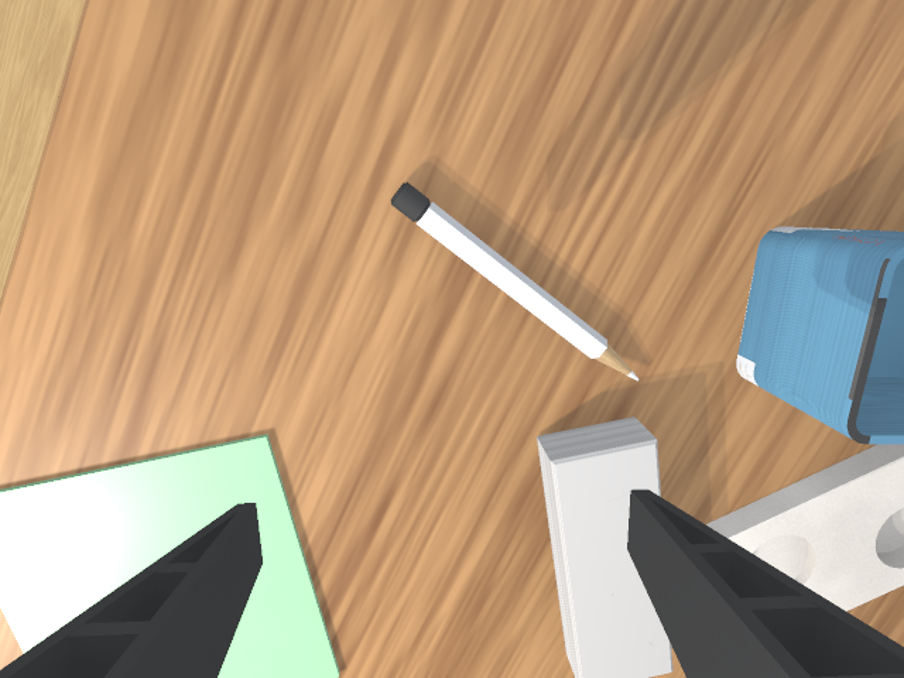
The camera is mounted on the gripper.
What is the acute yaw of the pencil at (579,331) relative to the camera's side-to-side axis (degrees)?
38
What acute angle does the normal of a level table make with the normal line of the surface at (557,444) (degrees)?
90
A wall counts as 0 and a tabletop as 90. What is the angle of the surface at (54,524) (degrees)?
90
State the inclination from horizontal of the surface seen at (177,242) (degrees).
0
